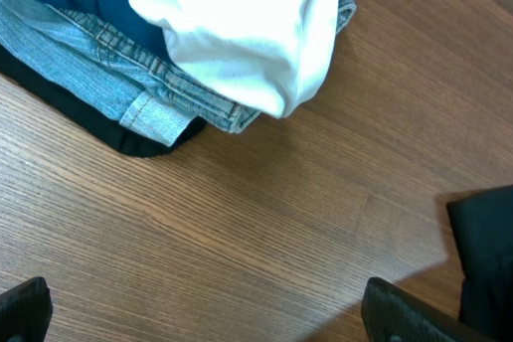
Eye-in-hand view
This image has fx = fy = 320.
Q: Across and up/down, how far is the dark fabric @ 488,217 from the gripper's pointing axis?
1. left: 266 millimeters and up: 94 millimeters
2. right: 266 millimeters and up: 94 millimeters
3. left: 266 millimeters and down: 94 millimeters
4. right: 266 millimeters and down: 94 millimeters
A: 4.
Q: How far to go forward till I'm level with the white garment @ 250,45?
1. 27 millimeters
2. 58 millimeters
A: 2.
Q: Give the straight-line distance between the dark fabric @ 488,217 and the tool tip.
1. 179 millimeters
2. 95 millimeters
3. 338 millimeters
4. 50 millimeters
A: 3.
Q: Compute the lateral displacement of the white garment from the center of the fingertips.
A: Right: 16 millimeters
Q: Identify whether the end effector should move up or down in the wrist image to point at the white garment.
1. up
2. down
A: 1.
